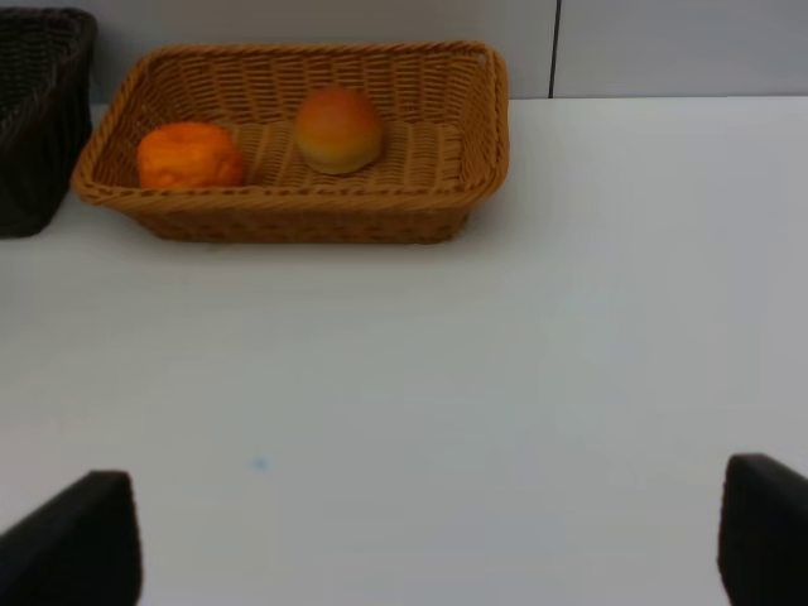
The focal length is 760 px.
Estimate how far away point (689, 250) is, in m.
0.519
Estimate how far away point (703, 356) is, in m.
0.459
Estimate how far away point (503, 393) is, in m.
0.450
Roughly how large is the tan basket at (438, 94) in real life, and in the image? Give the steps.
True span ≈ 29.0 cm
Edges: (86, 147), (507, 141)
Span in the image = sqrt((507 - 86)^2 + (147 - 141)^2) = 421 px
